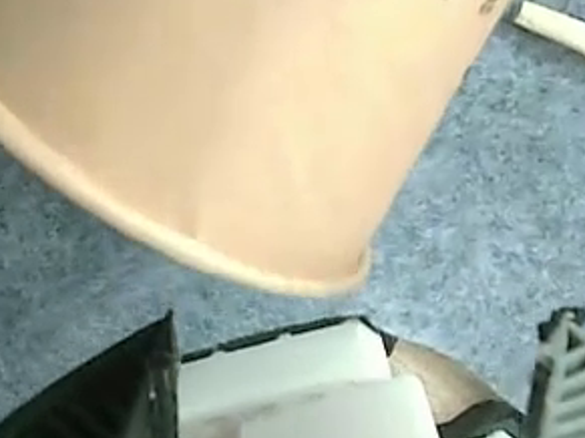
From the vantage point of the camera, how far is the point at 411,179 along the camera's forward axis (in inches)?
7.33

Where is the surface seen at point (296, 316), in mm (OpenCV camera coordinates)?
(1, 22, 207)

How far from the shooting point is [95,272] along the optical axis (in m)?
0.19

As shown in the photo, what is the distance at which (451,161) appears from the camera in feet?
0.59

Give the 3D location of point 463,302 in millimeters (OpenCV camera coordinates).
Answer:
(37, 18, 202)

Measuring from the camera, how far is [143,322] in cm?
20.3

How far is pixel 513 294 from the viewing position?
0.20 meters

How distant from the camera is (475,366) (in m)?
0.21

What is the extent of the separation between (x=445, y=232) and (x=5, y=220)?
0.09 m

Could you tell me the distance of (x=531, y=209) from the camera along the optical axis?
18.8 centimetres

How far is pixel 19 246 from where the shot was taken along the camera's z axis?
0.19 m

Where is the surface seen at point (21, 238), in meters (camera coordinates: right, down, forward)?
(-0.056, 0.004, 0.185)

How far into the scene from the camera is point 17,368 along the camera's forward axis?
0.680 feet
